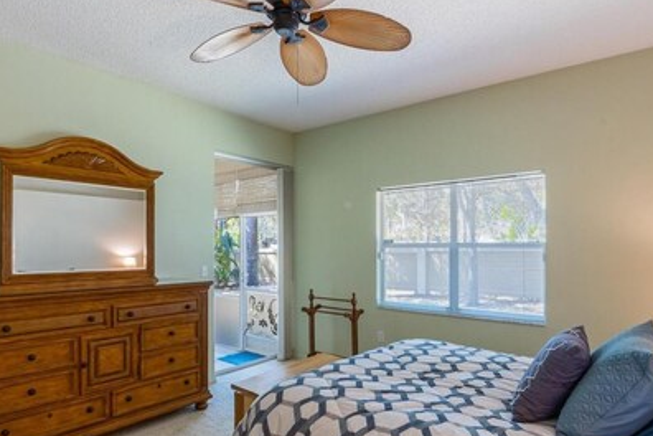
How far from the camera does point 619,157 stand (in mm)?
3105

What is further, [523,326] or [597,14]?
[523,326]

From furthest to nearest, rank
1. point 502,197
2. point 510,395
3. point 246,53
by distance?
point 502,197 → point 246,53 → point 510,395

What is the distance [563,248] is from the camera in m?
3.28

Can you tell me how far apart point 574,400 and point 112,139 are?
353cm

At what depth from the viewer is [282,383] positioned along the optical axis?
1.96 metres

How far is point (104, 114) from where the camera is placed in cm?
340

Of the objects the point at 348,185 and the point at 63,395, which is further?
the point at 348,185

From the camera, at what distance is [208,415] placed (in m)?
3.28

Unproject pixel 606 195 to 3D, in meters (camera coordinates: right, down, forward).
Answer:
(2.09, -0.15, 3.14)

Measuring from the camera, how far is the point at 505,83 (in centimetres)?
363

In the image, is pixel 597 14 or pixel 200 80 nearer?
pixel 597 14

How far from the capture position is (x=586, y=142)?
324cm

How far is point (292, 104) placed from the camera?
13.7ft

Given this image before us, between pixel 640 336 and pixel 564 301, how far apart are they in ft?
5.64

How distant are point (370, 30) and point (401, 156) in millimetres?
2259

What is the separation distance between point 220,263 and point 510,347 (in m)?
3.93

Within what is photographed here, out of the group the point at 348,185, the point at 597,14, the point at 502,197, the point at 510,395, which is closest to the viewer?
the point at 510,395

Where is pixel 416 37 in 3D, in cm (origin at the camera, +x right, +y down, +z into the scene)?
(59, -117, 285)

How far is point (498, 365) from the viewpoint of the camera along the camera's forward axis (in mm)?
2242

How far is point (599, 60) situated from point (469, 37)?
1149 mm

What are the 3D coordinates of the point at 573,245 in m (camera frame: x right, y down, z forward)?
(1.93, 0.23, 3.24)

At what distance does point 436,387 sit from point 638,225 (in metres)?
2.16
